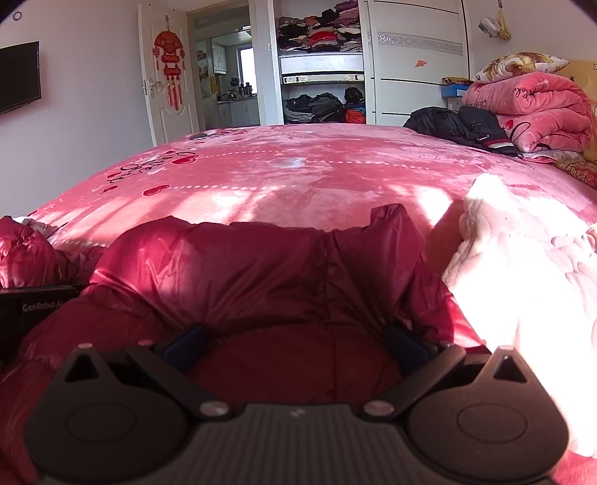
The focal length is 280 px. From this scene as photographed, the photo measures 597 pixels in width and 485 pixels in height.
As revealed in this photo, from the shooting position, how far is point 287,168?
1.562ft

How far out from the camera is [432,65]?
5.026 feet

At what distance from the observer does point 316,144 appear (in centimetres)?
64.5

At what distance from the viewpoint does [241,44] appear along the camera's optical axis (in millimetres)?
4481

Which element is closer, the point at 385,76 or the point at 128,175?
the point at 128,175

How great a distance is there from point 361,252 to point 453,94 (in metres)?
2.026

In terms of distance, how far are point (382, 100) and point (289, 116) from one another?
75.9 cm

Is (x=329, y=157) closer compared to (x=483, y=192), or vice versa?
(x=483, y=192)

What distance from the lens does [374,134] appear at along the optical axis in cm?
87.7

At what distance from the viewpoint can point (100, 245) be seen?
0.937 feet

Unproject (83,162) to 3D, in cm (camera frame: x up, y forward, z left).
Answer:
(66.4, 135.2, 143.8)

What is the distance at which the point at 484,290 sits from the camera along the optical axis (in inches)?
4.46

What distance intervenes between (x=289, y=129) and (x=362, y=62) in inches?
50.29

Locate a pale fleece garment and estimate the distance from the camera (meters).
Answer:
(522, 280), 0.112 meters

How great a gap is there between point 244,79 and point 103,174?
219.16 inches

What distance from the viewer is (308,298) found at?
130mm

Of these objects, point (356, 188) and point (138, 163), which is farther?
point (138, 163)

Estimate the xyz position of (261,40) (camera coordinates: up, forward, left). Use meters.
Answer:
(2.017, 1.937, 0.345)
